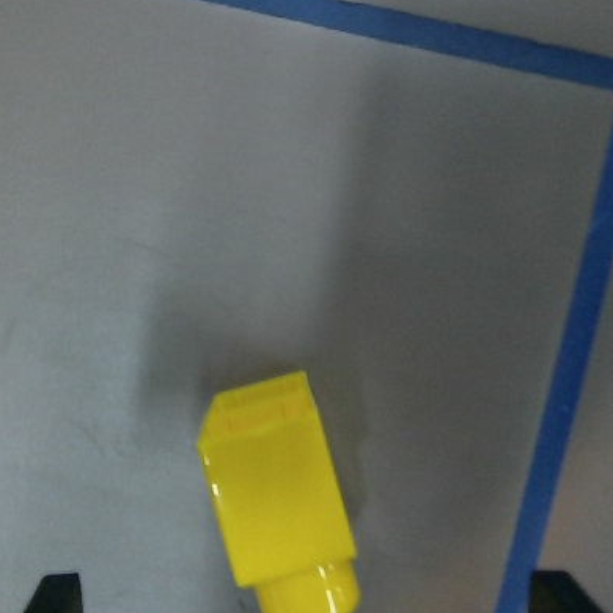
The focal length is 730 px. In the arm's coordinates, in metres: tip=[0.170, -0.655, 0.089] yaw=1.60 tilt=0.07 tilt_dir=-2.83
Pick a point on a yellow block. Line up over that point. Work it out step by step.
Yellow block: pixel (264, 448)
Where the gripper would land: (304, 544)
Gap right in the picture: about -0.009 m
Gap up in the picture: about 0.024 m
Picture right, in the arm's axes = (cos(yaw), sin(yaw)) = (cos(1.60), sin(1.60)) = (-0.029, 1.000)
Picture up, in the arm's axes = (-sin(yaw), cos(yaw)) = (-1.000, -0.029)
Move = gap right * picture right + gap up * picture up = -0.009 * (-0.029, 1.000) + 0.024 * (-1.000, -0.029) = (-0.024, -0.010) m
New position = tip + move = (0.170, -0.655) + (-0.024, -0.010) = (0.146, -0.665) m
Distance to move = sqrt((-0.024)^2 + (-0.010)^2) = 0.026 m
Lined up already (within 0.02 m)? 0.026 >= 0.02, so no
